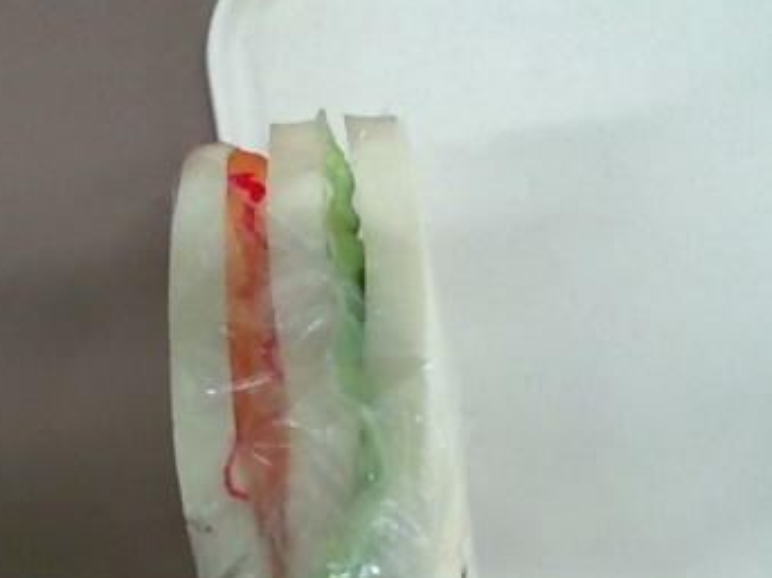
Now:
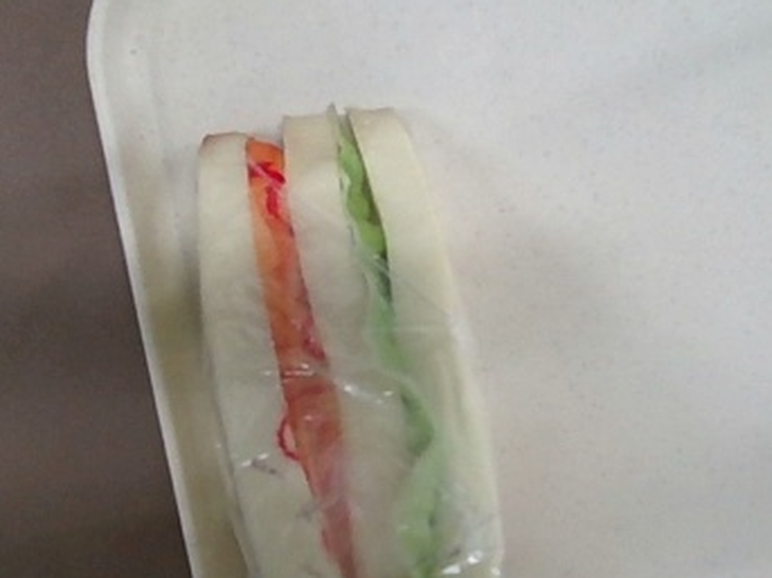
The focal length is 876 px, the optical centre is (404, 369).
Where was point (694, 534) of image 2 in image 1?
[678, 449]
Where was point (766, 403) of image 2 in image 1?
[738, 343]
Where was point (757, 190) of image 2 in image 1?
[735, 171]
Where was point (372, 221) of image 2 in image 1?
moved
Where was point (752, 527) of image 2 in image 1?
[725, 444]
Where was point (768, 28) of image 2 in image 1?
[747, 42]
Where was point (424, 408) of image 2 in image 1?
moved
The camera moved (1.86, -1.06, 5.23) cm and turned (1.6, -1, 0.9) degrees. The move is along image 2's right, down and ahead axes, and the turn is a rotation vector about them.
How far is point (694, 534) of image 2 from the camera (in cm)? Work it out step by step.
Same point in image 1: (678, 449)
Lens distortion: small
Corrected for the turn = (678, 449) rotated by (-1.6, 1, -0.9) degrees = (697, 470)
Disparity in y = 470 - 534 = -64 px
Pixels from centre = 470 - 369 = 101 px
Depth = (focal length * move down - pixels from centre * move ahead) / disparity = (876 * (-1.06) - 101 * 5.23) / (-64) = (-928.56 - 528.23) / (-64) = -1456.79 / (-64) = 22.8 cm
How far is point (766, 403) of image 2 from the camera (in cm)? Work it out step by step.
Same point in image 1: (738, 343)
Lens distortion: small
Corrected for the turn = (738, 343) rotated by (-1.6, 1, -0.9) degrees = (755, 362)
Disparity in y = 362 - 403 = -41 px
Pixels from centre = 362 - 369 = -7 px
Depth = (focal length * move down - pixels from centre * move ahead) / disparity = (876 * (-1.06) - (-7) * 5.23) / (-41) = (-928.56 - (-36.61)) / (-41) = -891.95 / (-41) = 21.8 cm
